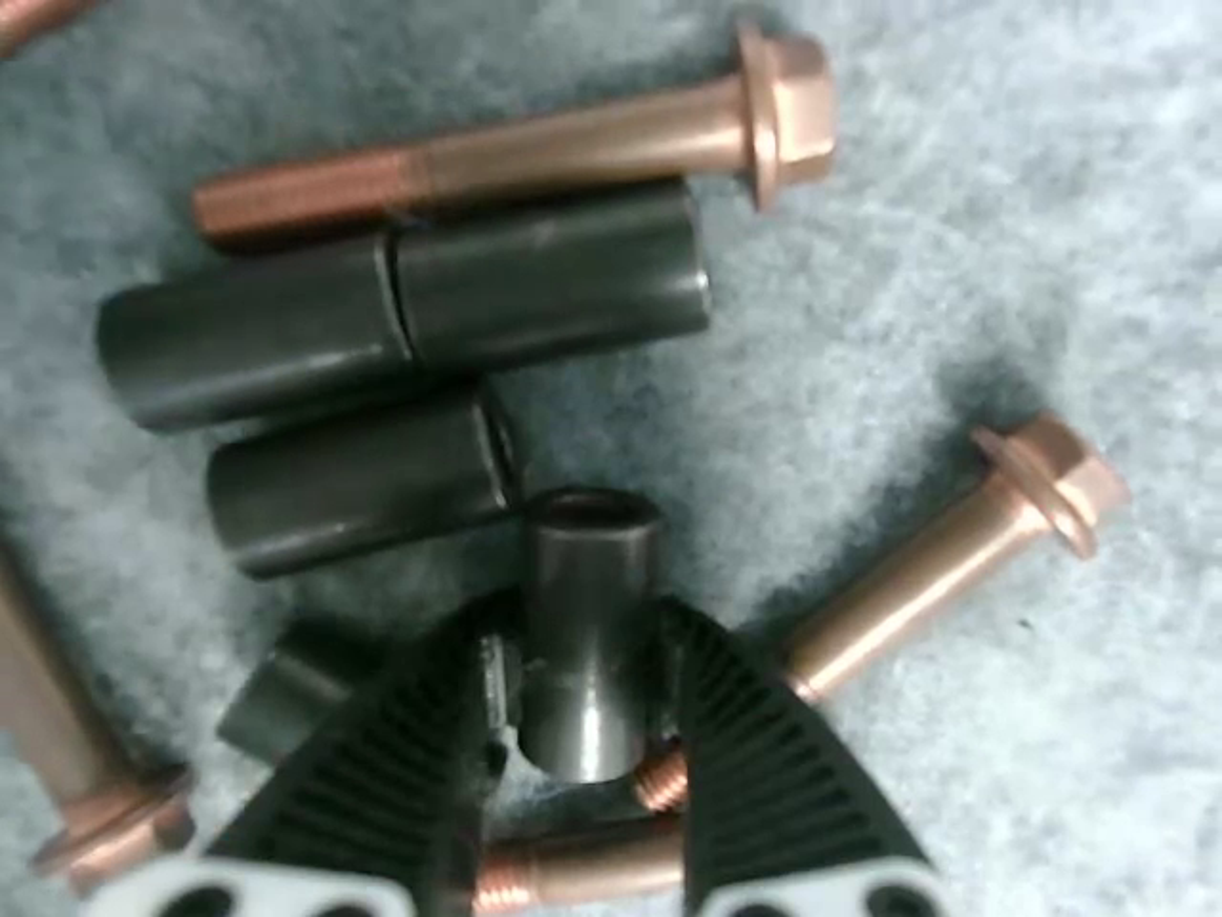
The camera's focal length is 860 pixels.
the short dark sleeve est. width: 1.6 centimeters
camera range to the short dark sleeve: 9.9 centimeters
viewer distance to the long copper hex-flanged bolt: 9.4 centimeters
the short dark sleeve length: 3.6 centimeters
